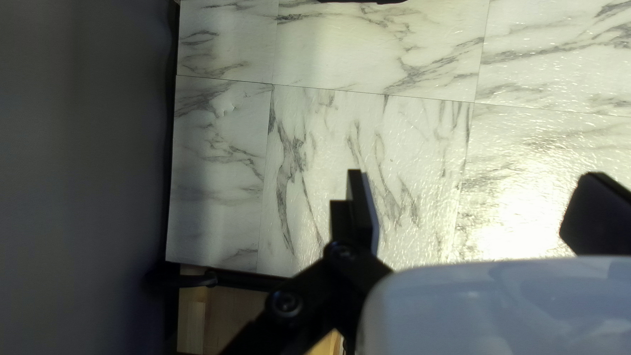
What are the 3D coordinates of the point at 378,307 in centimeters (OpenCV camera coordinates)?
(1.2, 2.4, 7.2)

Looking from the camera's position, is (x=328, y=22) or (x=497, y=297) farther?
(x=328, y=22)

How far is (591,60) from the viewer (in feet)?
1.67

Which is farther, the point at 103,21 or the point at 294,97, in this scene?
the point at 294,97

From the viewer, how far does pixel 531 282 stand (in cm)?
7.2

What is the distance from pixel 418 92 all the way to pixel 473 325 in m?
0.52

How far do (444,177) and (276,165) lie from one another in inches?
10.35

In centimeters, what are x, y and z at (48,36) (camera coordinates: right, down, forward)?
(-27.5, -15.4, 36.3)

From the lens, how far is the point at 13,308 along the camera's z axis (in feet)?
1.21

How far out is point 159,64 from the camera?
21.37 inches

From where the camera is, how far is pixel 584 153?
52.3cm

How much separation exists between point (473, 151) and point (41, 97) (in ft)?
1.80

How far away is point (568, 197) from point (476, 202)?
13.3 centimetres

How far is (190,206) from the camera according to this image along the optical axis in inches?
23.26

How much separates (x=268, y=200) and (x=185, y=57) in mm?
262

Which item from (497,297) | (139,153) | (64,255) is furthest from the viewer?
(139,153)

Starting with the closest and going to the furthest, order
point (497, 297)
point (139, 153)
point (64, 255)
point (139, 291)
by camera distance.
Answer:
point (497, 297) < point (64, 255) < point (139, 153) < point (139, 291)

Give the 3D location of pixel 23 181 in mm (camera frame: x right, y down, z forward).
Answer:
(-297, -4, 358)

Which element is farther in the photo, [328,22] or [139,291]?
[139,291]

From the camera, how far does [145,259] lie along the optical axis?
57.6 centimetres

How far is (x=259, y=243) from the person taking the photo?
58.8 centimetres

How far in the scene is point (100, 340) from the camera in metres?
0.50

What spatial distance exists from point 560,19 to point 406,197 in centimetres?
33.2
